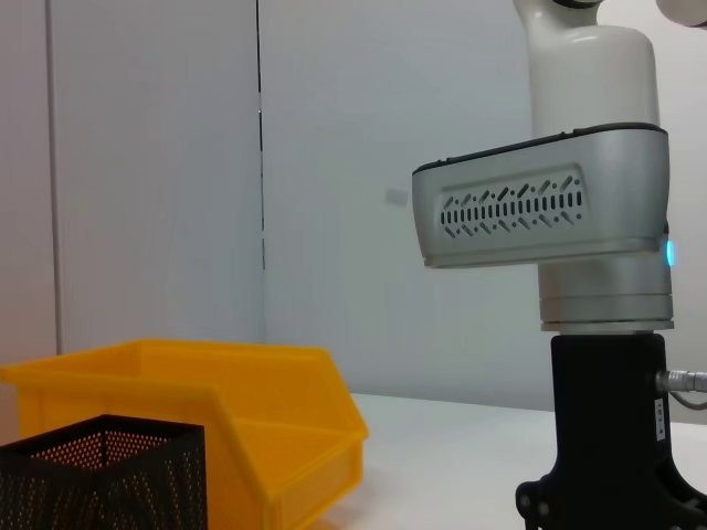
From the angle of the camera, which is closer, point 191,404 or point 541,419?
point 191,404

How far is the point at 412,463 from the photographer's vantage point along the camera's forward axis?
60.8cm

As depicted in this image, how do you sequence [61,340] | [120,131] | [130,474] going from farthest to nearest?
[120,131] → [61,340] → [130,474]

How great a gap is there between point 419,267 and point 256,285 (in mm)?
228

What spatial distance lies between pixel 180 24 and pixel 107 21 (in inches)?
5.11

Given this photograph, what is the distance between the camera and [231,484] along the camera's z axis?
0.38 metres

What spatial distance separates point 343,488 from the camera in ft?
1.50

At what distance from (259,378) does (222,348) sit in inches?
1.71

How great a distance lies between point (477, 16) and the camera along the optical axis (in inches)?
32.57

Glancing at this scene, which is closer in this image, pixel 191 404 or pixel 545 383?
pixel 191 404

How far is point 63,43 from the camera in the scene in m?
0.58

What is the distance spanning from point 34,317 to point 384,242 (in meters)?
0.45

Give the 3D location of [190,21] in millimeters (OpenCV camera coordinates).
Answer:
(-177, -282, 775)

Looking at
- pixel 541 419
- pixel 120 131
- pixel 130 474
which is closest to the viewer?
pixel 130 474

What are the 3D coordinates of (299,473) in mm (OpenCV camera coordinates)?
(-27, 123, 405)

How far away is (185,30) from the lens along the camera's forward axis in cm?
76.2

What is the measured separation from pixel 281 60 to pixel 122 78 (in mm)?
314

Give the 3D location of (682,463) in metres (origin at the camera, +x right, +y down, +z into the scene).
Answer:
(0.297, 0.173, 0.600)

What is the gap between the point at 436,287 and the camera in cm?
85.7

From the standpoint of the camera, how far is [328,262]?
0.91m

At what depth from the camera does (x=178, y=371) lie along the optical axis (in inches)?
22.02

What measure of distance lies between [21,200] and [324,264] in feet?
1.45

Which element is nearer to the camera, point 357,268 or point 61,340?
point 61,340
